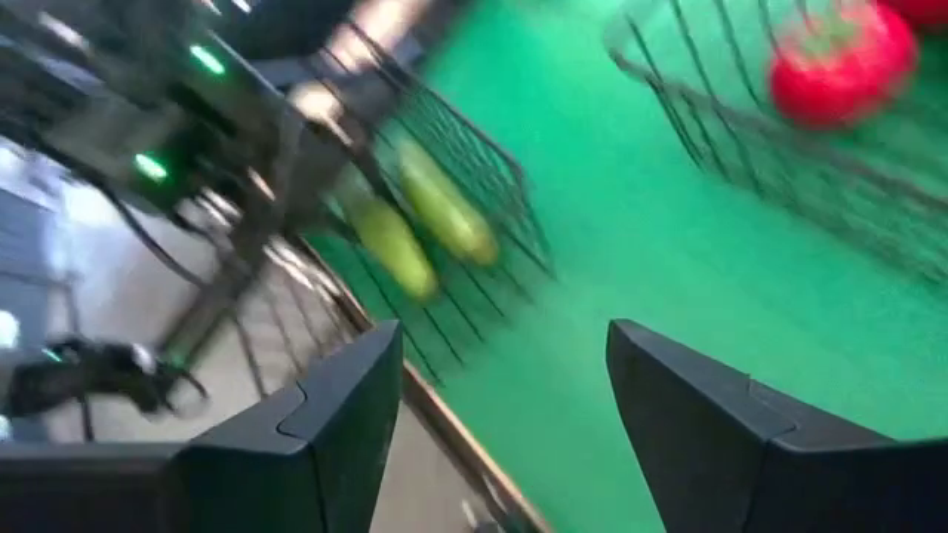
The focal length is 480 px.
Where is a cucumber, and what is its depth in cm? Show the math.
Pixel: (442, 208)
Endpoints: (424, 223), (459, 193)
Apparent size = sqrt((459 - 424)^2 + (223 - 193)^2) = 46 px
Actual size ≈ 4.1 cm
Depth = focal length * actual size / apparent size = 480 * 4.1 / 46 = 42.8 cm
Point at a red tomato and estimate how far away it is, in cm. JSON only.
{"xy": [845, 58], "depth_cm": 26.6}
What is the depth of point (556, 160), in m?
0.42
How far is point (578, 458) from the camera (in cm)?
32.6
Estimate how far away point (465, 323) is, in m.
0.41
